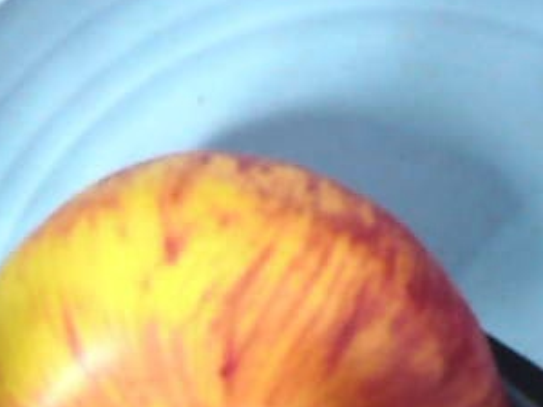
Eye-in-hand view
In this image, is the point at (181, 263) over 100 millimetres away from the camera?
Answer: No
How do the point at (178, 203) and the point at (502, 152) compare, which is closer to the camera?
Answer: point at (178, 203)
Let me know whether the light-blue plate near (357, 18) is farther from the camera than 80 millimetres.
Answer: Yes
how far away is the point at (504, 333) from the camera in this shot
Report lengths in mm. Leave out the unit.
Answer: 144
